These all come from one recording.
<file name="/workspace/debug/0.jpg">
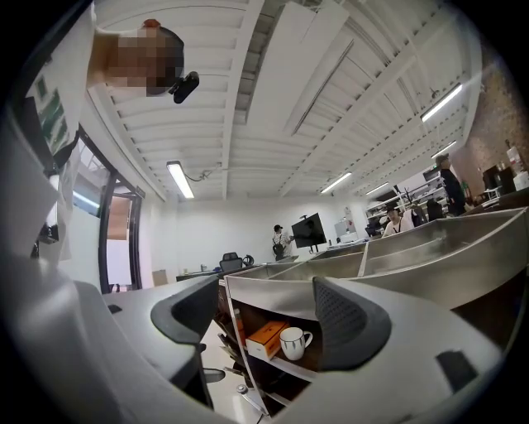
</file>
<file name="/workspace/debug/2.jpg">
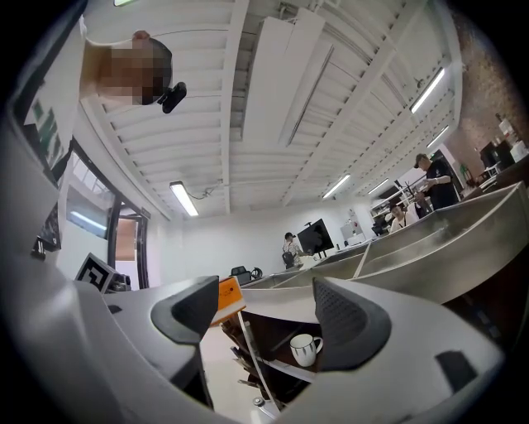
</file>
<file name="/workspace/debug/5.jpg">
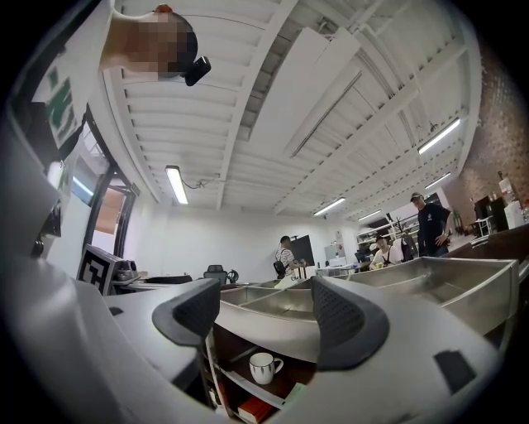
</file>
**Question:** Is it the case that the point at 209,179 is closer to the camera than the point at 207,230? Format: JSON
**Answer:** {"result": true}

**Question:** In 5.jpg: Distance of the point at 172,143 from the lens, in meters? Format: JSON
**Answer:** {"result_m": 1.58}

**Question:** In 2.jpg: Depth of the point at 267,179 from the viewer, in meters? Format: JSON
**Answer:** {"result_m": 3.00}

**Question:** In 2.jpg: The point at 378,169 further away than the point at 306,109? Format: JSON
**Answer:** {"result": true}

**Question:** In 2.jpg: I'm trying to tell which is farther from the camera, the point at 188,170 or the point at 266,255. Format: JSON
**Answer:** {"result": "point at 266,255"}

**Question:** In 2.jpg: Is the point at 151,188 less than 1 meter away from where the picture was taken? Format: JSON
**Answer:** {"result": false}

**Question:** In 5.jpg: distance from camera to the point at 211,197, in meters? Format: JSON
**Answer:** {"result_m": 3.09}

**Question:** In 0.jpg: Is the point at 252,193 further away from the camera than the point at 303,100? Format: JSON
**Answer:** {"result": true}

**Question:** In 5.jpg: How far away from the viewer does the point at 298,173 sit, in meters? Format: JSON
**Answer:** {"result_m": 2.69}

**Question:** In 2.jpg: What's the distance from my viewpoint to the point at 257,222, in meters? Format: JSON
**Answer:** {"result_m": 3.72}

